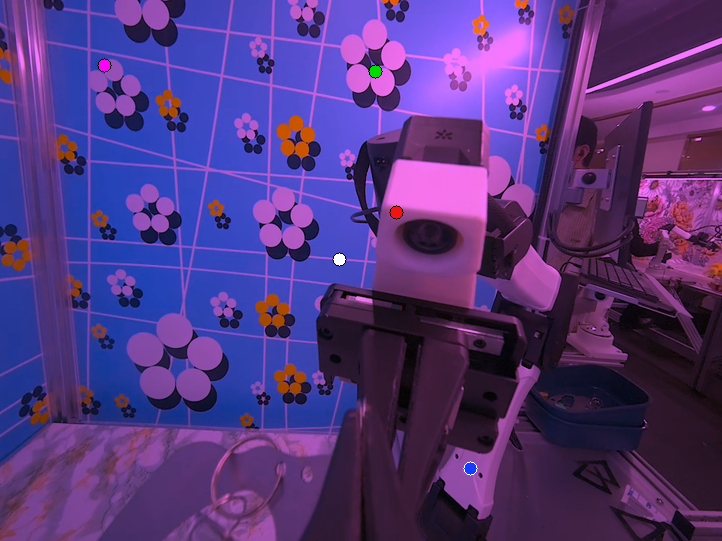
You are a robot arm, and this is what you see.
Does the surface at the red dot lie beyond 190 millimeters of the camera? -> No
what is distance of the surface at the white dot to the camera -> Relative to the camera, the surface at the white dot sits at a depth of 668 millimeters.
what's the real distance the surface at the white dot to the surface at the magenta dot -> From the surface at the white dot to the surface at the magenta dot it is 571 millimeters.
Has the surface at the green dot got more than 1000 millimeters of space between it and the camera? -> No
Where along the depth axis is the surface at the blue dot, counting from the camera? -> The surface at the blue dot has a depth from the camera of 492 millimeters.
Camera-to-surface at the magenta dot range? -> The camera is separated from the surface at the magenta dot by 549 millimeters.
